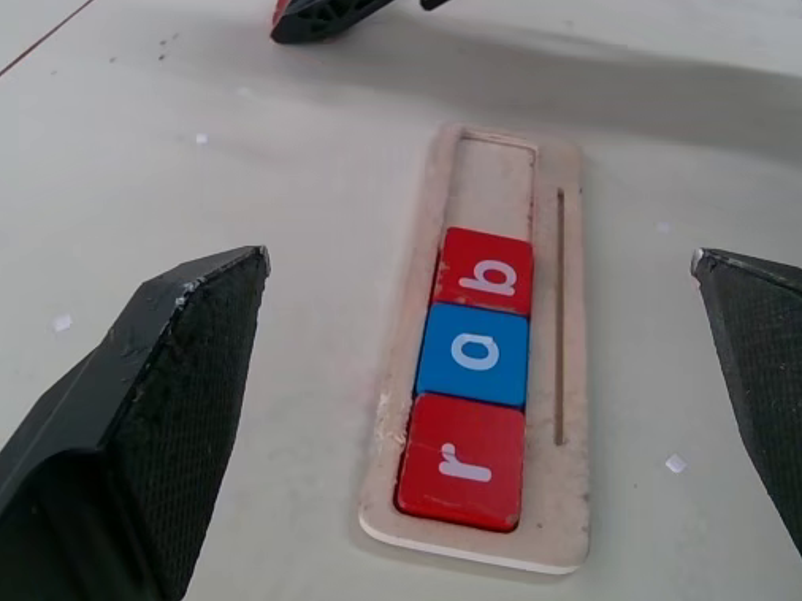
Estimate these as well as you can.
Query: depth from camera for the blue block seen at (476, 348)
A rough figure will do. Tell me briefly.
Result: The blue block seen at (476, 348) appears at a camera distance of 7 inches.
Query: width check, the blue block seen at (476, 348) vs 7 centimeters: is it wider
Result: no
